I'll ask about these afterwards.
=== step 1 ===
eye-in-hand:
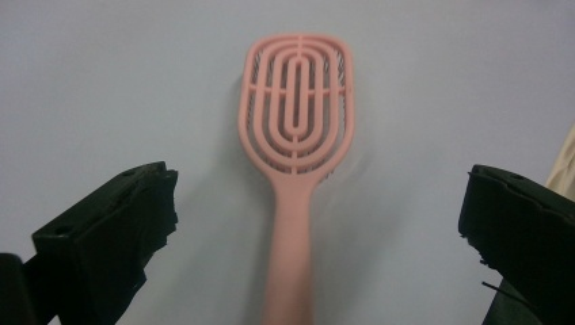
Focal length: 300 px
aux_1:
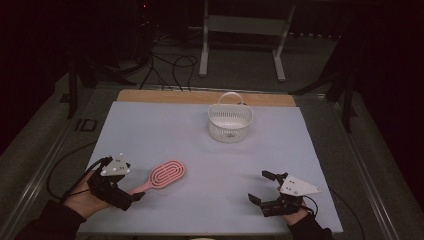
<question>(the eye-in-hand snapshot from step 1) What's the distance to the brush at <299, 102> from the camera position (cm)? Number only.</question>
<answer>19.5</answer>
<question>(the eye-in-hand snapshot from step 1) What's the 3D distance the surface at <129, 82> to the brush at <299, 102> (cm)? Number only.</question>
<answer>15.2</answer>
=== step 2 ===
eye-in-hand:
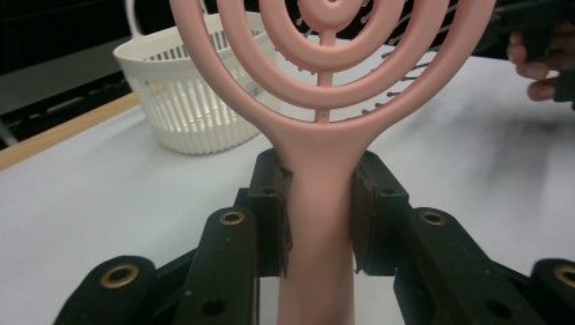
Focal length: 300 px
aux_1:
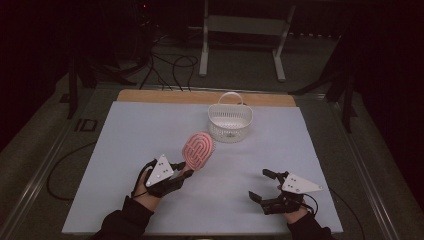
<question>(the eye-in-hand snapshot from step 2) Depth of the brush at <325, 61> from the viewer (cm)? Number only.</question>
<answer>6.8</answer>
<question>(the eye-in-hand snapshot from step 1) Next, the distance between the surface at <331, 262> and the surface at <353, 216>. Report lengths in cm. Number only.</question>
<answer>3.3</answer>
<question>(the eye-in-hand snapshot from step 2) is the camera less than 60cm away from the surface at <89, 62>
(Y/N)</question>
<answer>N</answer>
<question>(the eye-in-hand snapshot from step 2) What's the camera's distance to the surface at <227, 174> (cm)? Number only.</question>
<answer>27.9</answer>
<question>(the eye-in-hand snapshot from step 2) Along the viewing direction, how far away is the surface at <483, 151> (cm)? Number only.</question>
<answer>27.5</answer>
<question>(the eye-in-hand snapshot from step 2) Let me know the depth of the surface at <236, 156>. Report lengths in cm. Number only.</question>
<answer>29.9</answer>
